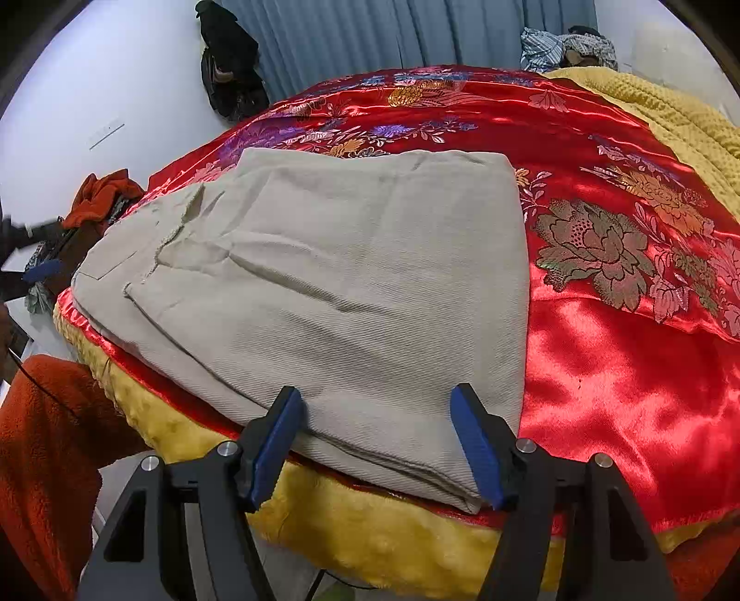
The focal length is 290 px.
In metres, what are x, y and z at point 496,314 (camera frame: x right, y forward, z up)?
(0.052, 0.112, -0.002)

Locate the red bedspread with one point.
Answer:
(615,370)

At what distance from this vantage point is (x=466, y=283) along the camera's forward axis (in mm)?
122

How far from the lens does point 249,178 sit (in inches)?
8.23

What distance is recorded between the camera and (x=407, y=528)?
74 millimetres

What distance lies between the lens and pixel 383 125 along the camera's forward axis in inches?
12.57

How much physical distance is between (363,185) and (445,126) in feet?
0.699

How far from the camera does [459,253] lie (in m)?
0.130

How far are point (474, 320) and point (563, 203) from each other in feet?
0.421

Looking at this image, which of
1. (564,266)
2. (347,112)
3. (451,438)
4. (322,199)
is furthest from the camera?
(347,112)

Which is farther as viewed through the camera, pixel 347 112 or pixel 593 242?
pixel 347 112

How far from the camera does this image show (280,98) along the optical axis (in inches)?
68.29

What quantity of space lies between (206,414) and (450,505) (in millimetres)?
118

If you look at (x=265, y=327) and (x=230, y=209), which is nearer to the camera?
(x=265, y=327)

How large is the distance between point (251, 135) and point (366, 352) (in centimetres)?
51.4

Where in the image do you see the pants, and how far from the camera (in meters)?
(333, 287), 0.133 meters

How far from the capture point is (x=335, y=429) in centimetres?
9.7

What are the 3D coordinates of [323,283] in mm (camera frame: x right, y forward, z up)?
(-25, 135, 13)

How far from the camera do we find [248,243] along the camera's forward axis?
0.540ft
